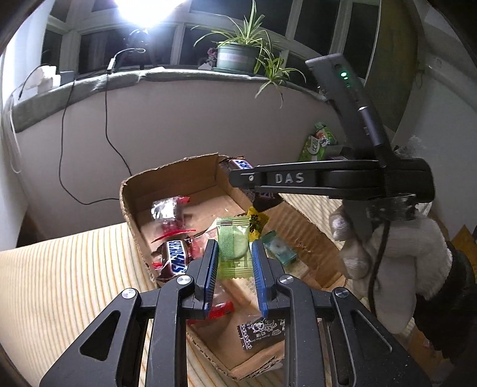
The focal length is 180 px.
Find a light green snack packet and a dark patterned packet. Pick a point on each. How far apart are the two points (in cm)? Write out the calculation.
Light green snack packet: pixel (232, 244), depth ≈ 12.2 cm
Dark patterned packet: pixel (262, 332), depth ≈ 13.8 cm
Gap across the image ≈ 10.1 cm
Depth gap = 13.8 - 12.2 = 1.6 cm
Distance = √(gap across the image² + depth gap²) = √(10.1² + 1.6²) = 10.2 cm
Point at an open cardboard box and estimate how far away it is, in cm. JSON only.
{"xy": [167, 182], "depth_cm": 25.7}
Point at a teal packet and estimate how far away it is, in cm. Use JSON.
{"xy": [279, 249], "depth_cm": 18.8}
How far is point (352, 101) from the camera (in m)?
0.082
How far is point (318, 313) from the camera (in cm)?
6.3
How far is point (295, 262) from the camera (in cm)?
18.4
